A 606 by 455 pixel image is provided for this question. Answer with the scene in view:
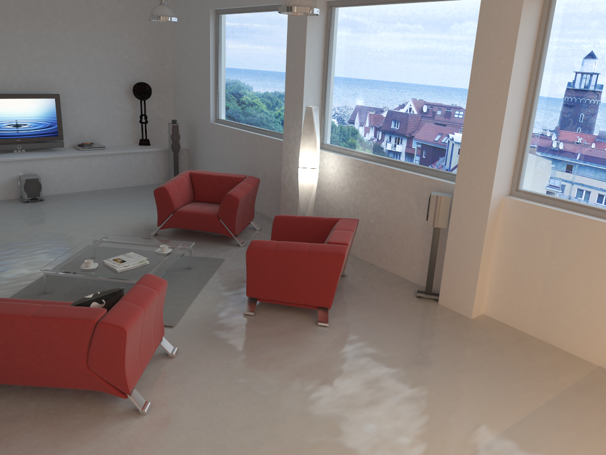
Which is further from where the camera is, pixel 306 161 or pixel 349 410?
pixel 306 161

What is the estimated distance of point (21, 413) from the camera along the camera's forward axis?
346 centimetres

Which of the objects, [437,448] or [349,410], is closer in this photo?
[437,448]

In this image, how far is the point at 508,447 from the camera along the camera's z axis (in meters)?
3.39

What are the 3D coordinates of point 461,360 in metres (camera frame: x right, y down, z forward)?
(1.31, 1.10, 4.36)

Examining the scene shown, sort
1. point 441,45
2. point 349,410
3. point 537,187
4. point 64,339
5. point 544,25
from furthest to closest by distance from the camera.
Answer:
point 441,45, point 537,187, point 544,25, point 349,410, point 64,339

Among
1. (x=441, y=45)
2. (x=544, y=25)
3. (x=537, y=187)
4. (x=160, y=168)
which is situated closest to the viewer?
(x=544, y=25)

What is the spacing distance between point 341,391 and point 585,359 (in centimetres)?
220

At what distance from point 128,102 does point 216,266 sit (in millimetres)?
4952

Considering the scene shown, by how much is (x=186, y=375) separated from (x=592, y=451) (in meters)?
2.83

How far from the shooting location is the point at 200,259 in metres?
6.18

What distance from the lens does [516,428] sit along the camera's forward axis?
3569mm

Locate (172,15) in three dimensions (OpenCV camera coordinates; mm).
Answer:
(-1735, -2814, 6980)

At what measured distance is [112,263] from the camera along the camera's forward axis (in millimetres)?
5110

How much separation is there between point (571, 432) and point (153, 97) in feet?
28.4

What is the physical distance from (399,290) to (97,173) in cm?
583

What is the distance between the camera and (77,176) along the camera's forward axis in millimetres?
8760

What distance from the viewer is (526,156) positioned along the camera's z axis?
15.5ft

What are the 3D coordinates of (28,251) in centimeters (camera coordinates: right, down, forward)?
(-323, 28, 618)

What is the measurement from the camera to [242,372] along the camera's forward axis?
13.2 feet

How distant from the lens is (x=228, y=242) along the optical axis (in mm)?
6815

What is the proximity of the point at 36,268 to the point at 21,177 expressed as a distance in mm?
2969

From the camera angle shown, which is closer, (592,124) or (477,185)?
(592,124)
